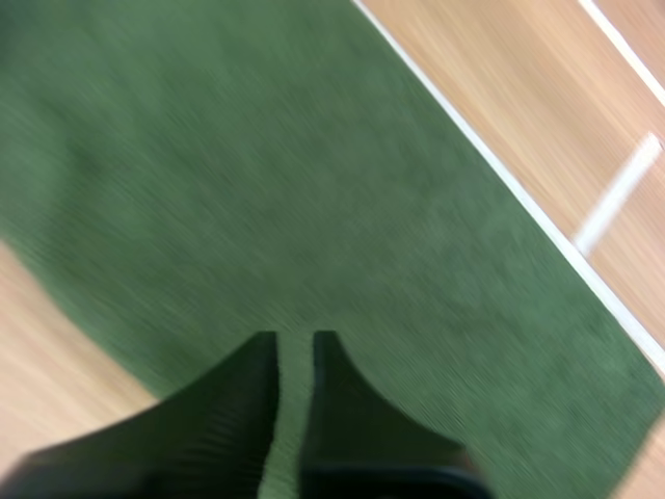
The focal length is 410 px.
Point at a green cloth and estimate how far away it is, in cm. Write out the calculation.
Position in the image: (312, 187)
Edges: (147, 387), (449, 117)
Size in the image = √((449 − 147)² + (387 − 117)²) = 405 px
Physical size ≈ 21.0 cm
Distance = focal length × physical size / size in the image = 410 × 21.0 / 405 = 21.3 cm
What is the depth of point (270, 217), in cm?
19.8
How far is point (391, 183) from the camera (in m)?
0.219
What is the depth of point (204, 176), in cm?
19.3
